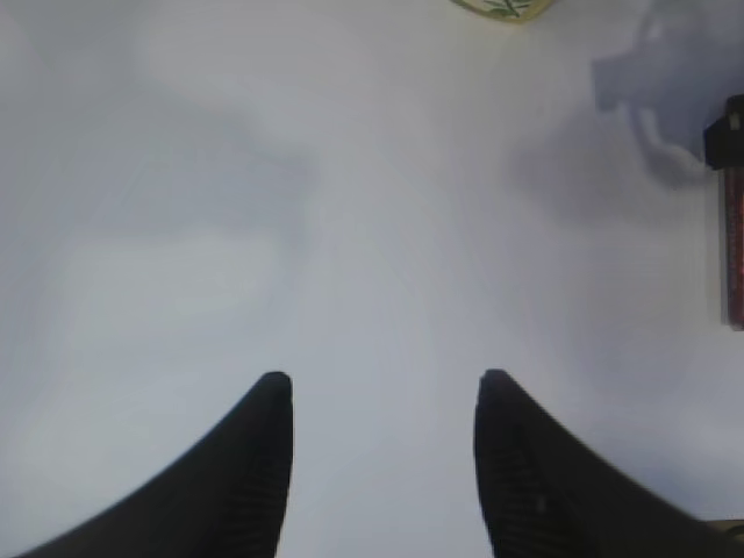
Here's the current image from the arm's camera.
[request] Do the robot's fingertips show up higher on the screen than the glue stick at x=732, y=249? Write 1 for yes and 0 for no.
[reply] 0
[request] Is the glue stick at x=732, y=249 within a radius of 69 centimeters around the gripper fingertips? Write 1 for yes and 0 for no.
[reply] 1
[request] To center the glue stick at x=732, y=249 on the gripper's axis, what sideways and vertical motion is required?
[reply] 19.7 centimeters to the right, then 3.7 centimeters down
